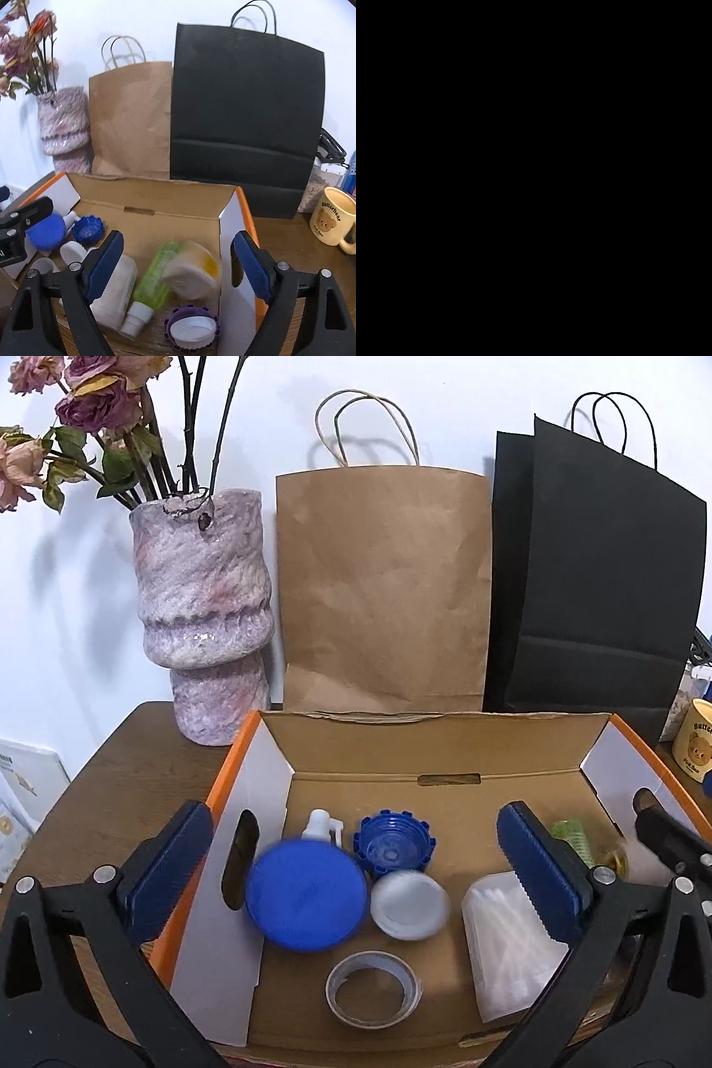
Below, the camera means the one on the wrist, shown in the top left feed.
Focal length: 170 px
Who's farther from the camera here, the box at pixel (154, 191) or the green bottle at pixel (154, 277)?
the box
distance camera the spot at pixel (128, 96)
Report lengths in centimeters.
28.6 cm
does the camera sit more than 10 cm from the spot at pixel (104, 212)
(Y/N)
Y
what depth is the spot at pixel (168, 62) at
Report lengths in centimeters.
25.6 cm
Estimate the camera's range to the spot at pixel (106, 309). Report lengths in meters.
0.108 m
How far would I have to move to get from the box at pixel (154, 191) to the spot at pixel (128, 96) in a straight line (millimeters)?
189 mm
